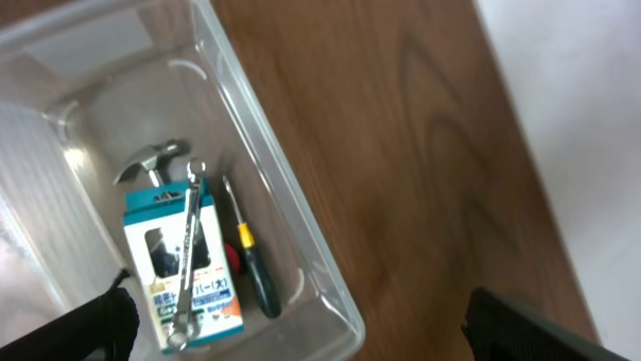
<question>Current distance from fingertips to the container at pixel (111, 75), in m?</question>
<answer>0.33 m</answer>
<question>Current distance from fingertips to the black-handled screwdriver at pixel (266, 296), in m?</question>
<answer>0.26 m</answer>
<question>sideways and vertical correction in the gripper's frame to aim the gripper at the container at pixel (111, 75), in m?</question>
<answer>0.18 m left, 0.03 m up</answer>
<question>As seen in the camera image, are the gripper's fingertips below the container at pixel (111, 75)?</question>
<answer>yes</answer>
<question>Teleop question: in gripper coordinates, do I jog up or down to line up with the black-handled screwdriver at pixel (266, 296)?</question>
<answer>down</answer>
